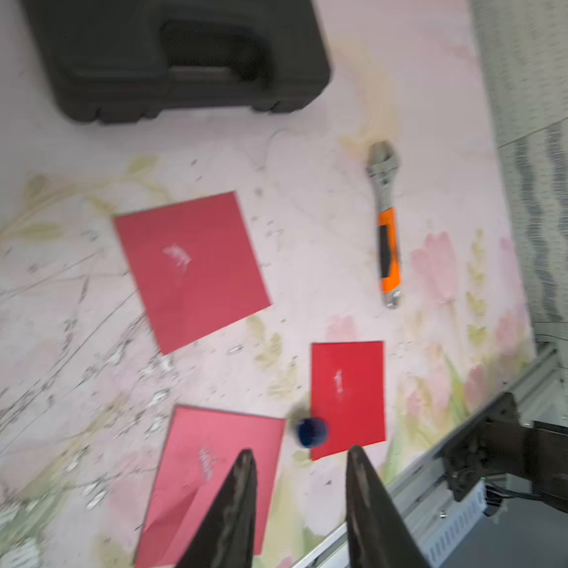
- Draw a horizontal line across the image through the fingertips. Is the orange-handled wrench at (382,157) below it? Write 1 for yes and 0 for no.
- 0.
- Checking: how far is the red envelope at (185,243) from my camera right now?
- 28.8 cm.
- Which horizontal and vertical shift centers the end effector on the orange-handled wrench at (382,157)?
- Right 10.4 cm; up 2.7 cm.
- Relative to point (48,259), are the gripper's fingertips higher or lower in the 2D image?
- Lower.
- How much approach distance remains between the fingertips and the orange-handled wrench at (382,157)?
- 38.3 cm.
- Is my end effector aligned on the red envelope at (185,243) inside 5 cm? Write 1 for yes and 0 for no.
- 0
